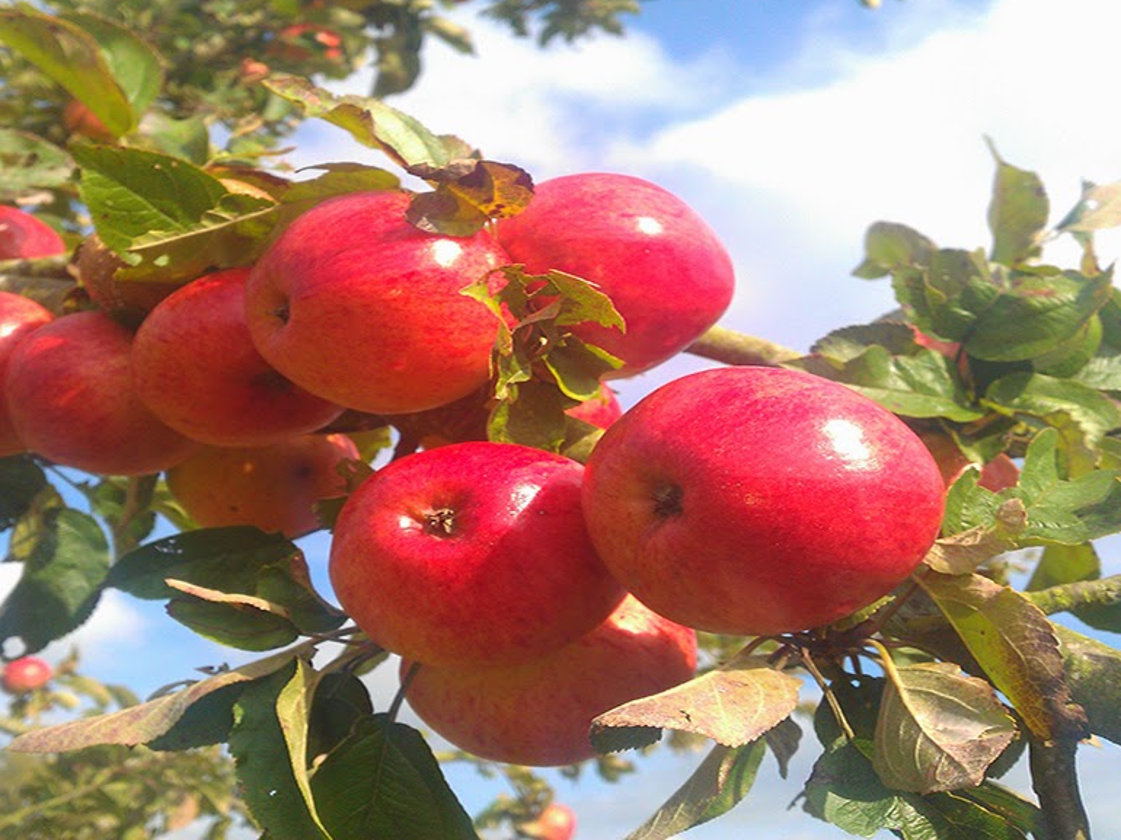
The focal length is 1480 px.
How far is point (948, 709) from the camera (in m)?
0.290
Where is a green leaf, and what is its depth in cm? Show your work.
Pixel: (155, 715)
Edge pixels: (9, 749), (293, 670)
Size in pixels = sqrt((293 - 9)^2 + (749 - 670)^2) = 295 px
Actual size ≈ 6.6 cm
Depth = focal length * actual size / size in pixels = 1480 * 6.6 / 295 = 33.1 cm
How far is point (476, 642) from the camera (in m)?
0.321
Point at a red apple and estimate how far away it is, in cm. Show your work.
Pixel: (760, 500)
Edge pixels: (584, 500), (944, 502)
Size in pixels = sqrt((944 - 584)^2 + (502 - 500)^2) = 360 px
Actual size ≈ 7.2 cm
Depth = focal length * actual size / size in pixels = 1480 * 7.2 / 360 = 29.6 cm
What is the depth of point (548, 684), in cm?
34.8
